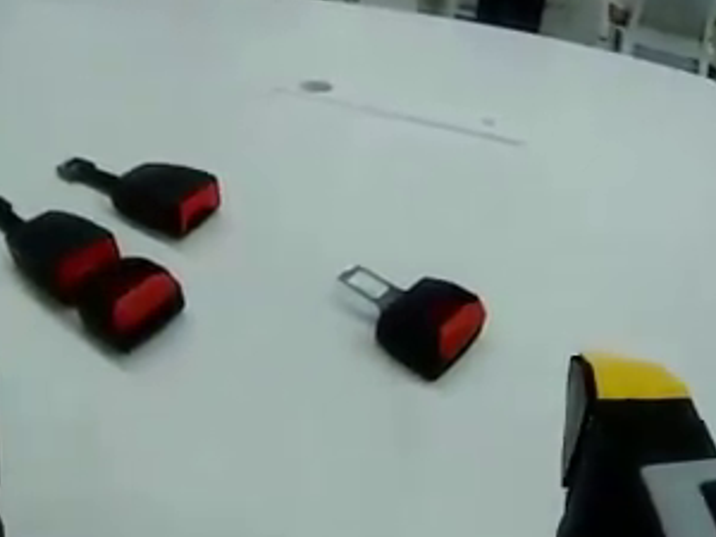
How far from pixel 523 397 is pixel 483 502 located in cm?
7.1

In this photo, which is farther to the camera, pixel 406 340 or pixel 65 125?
pixel 65 125

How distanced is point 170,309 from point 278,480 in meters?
0.12

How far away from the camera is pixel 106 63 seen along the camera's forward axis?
0.64 metres

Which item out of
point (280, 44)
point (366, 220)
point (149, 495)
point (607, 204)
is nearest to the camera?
point (149, 495)

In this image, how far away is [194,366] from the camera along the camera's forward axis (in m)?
0.26

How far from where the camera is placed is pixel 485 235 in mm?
391

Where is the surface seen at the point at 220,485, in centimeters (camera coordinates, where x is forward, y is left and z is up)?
(20.6, 5.5, -9.9)

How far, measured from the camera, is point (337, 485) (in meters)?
0.22

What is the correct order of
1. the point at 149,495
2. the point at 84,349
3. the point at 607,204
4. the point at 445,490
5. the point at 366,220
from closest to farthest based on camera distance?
the point at 149,495 < the point at 445,490 < the point at 84,349 < the point at 366,220 < the point at 607,204

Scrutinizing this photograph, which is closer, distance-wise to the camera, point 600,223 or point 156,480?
point 156,480

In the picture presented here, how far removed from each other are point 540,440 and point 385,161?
1.010ft

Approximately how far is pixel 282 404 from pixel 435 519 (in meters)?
0.10

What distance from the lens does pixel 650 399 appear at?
0.09 meters

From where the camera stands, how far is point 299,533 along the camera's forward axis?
194 mm

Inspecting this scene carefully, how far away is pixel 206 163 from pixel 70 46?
1.693 ft

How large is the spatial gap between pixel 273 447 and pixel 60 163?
13.36 inches

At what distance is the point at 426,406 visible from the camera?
0.843 feet

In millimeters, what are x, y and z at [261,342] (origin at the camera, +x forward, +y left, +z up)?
(278, 52, -42)

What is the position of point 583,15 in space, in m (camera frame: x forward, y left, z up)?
(2.426, -1.358, 1.322)

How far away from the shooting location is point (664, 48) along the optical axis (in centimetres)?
189.5

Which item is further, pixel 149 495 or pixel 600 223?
pixel 600 223

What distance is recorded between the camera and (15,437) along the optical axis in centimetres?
19.5
